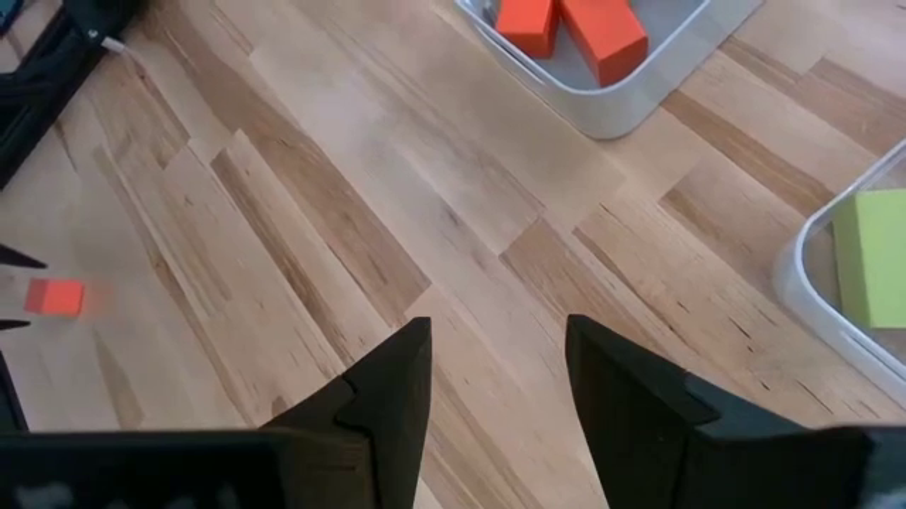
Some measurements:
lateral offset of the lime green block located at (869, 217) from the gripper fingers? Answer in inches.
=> Right 6.7 in.
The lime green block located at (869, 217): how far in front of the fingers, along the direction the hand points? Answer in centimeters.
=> 10.0 cm.
